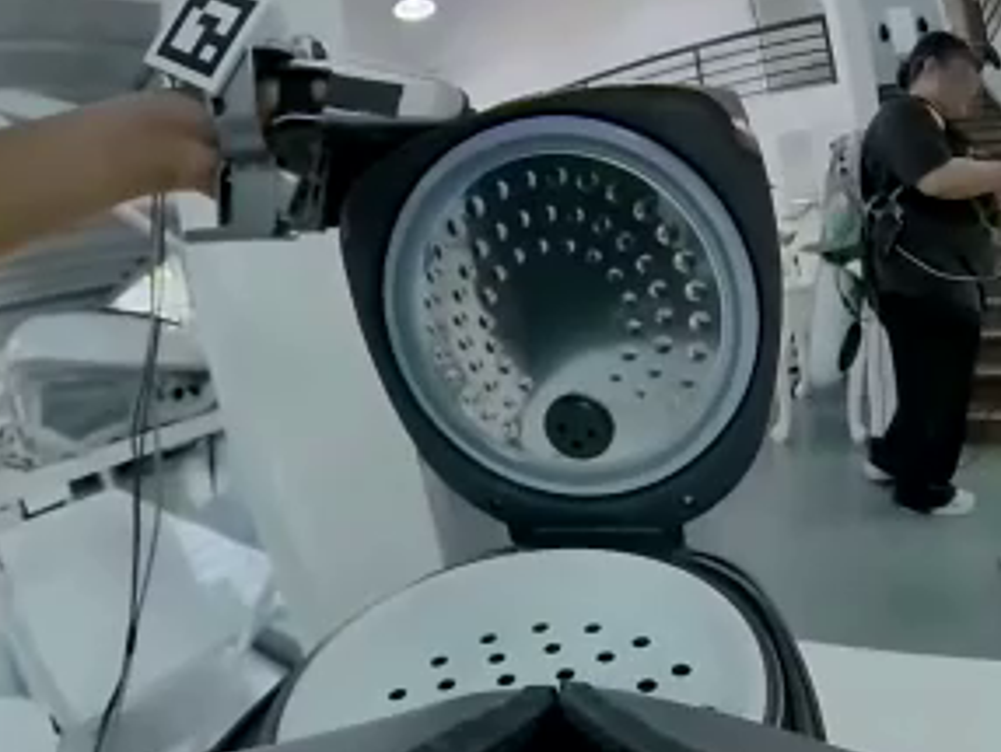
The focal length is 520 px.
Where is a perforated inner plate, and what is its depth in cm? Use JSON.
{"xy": [568, 278], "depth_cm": 31.0}
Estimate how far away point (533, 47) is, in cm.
592.1
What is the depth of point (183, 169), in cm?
25.8
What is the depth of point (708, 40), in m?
5.257
